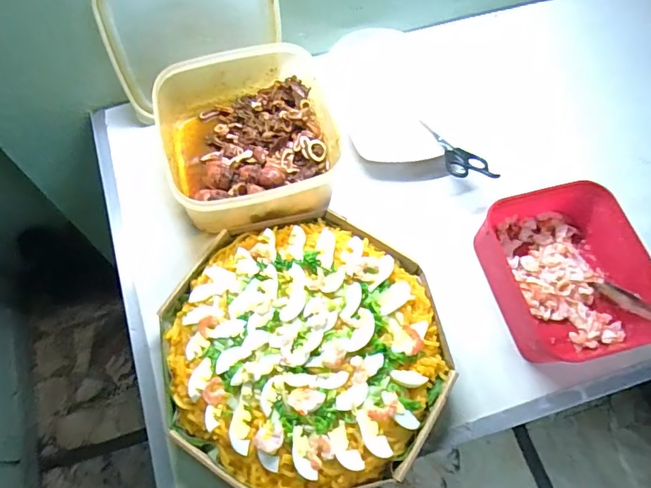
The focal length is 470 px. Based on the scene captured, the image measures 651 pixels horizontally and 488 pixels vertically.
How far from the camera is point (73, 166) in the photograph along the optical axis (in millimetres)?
730

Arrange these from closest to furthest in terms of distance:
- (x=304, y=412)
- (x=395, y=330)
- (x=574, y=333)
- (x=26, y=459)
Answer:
1. (x=304, y=412)
2. (x=395, y=330)
3. (x=574, y=333)
4. (x=26, y=459)

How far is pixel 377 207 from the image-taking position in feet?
2.160

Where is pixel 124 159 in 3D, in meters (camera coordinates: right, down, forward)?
(-0.275, -0.115, 0.623)

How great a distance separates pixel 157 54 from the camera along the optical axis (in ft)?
1.915

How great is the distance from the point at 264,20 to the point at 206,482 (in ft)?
1.788

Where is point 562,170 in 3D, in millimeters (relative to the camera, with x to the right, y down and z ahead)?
(340, -107, 716)

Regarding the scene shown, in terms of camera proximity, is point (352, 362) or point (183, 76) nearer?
point (352, 362)

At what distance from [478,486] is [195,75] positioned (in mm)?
1099

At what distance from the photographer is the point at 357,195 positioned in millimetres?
654

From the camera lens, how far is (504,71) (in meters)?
0.765

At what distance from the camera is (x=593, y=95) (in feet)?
2.535

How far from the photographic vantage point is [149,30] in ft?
1.825

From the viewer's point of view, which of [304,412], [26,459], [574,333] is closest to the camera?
[304,412]

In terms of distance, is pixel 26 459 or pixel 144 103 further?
pixel 26 459

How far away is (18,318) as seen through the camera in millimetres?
1200

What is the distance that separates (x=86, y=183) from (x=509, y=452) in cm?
111.6

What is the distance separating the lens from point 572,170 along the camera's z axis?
0.716m

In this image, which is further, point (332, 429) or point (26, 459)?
point (26, 459)

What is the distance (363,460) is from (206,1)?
1.797ft

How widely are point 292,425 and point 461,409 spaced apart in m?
0.201

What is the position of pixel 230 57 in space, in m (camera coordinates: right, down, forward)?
(-0.119, -0.233, 0.581)

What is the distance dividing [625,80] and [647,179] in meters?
0.189
